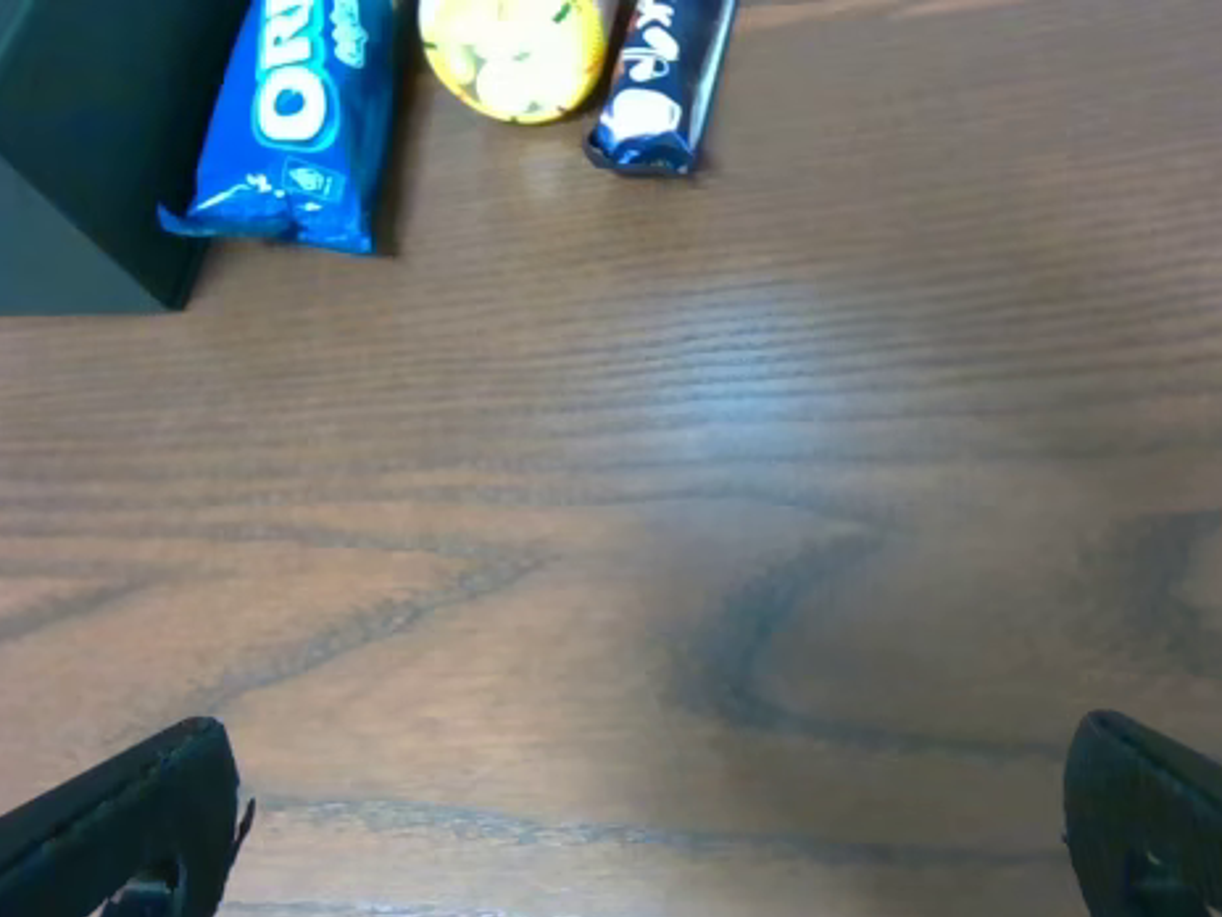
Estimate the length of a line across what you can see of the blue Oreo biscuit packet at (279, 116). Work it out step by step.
Actual span ~ 5.1 cm
Endpoints: (214, 110), (389, 128)
Span in the image = sqrt((389 - 214)**2 + (128 - 110)**2) = 176 px
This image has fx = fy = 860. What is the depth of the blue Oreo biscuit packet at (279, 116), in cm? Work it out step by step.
Depth = focal length * actual span / span in the image = 860 * 5.1 / 176 = 24.9 cm
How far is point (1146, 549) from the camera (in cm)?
19.4
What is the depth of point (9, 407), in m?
0.264
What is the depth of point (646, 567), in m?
0.211
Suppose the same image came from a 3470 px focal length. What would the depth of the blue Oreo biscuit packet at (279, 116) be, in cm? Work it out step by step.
Depth = focal length * actual span / span in the image = 3470 * 5.1 / 176 = 100.6 cm
